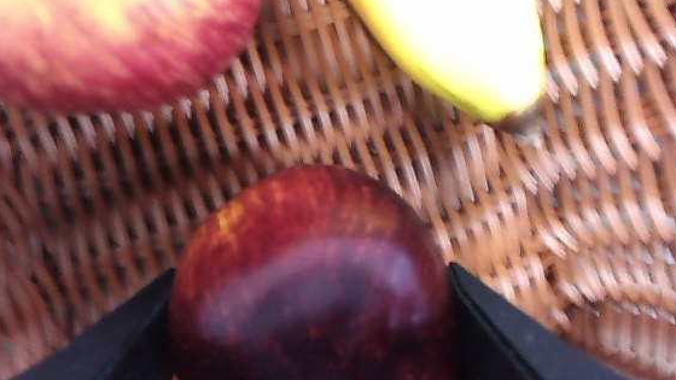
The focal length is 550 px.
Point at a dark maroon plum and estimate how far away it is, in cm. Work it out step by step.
Location: (313, 329)
Opposite edges: (170, 302), (450, 302)
Apparent size = 450 - 170 = 280 px
Real size ≈ 5.1 cm
Distance from the camera = focal length × real size / apparent size = 550 × 5.1 / 280 = 10.0 cm
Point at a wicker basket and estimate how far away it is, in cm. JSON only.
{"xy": [53, 215], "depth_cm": 14.5}
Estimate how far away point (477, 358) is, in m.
0.10
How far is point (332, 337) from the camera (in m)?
0.09
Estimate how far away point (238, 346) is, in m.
0.09
